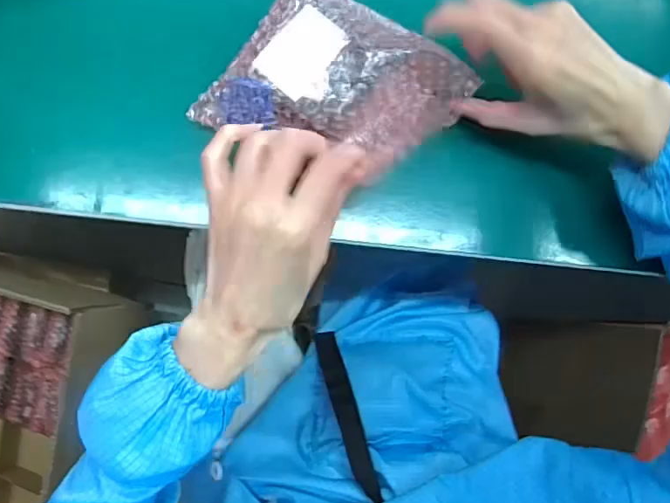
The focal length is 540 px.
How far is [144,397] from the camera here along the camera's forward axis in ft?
0.98

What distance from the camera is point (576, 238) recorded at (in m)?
0.36

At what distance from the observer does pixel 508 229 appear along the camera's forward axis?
36.1 cm

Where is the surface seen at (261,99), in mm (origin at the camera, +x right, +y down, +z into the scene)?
(-42, -90, 313)

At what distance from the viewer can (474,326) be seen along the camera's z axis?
60.4 centimetres

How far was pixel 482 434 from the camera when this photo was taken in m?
0.50

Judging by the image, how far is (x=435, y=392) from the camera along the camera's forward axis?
0.53 metres

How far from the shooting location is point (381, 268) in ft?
1.96

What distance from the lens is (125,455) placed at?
0.955 ft

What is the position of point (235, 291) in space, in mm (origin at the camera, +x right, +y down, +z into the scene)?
(-56, 23, 301)

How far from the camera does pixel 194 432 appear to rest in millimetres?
304
